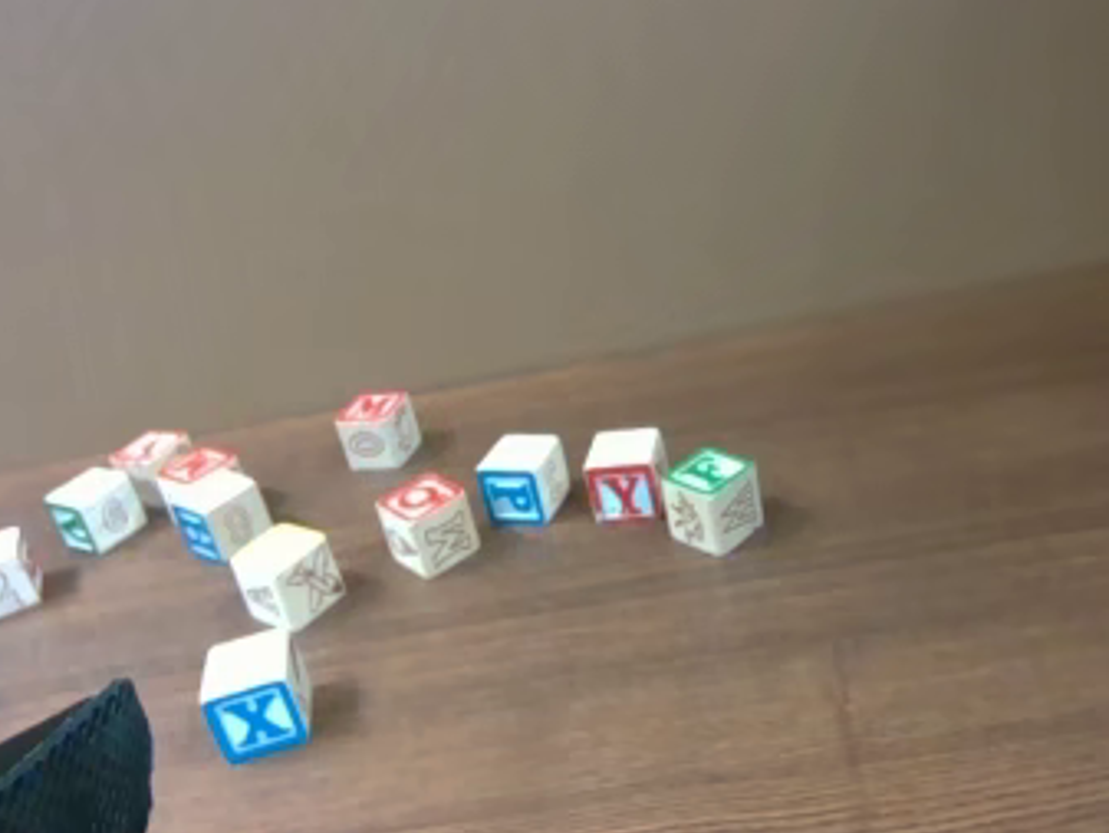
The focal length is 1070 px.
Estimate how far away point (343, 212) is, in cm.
58.9
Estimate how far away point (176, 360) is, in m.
0.618
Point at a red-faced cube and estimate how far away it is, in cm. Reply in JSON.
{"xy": [626, 456], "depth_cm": 46.5}
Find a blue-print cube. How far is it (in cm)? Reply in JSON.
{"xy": [255, 686], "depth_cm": 36.5}
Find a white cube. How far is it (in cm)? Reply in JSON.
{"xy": [429, 525], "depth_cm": 45.3}
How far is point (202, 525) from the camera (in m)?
0.492
